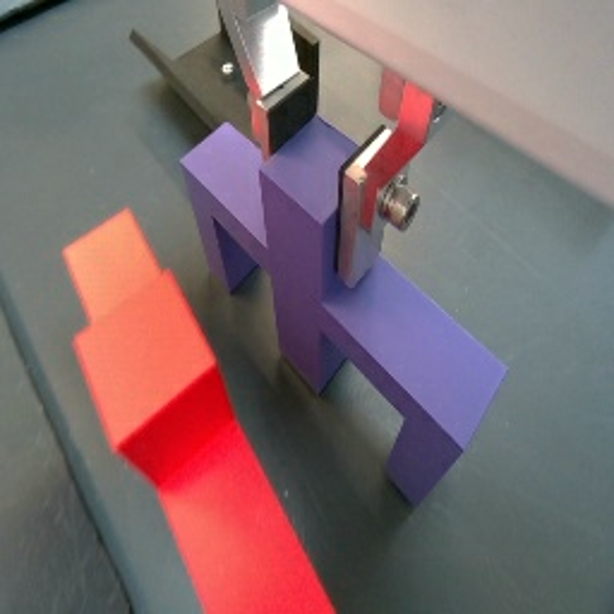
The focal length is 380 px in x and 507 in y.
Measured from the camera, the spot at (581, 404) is 20.1 cm away.
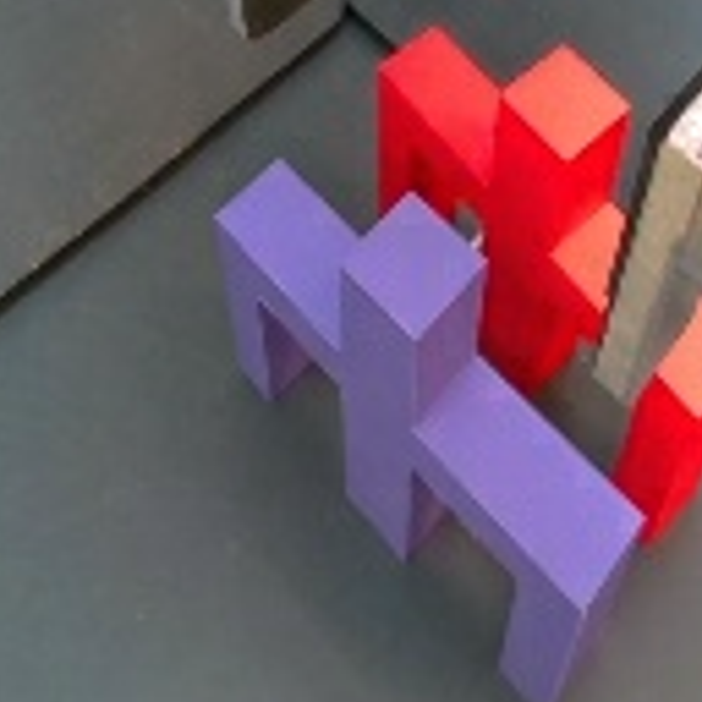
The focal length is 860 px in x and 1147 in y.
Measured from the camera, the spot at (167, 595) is 30.7 cm away.
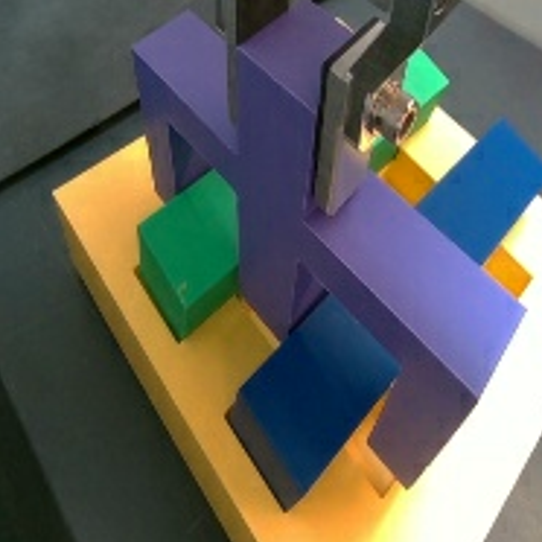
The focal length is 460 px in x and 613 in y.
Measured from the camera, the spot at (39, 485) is 22.1 cm away.
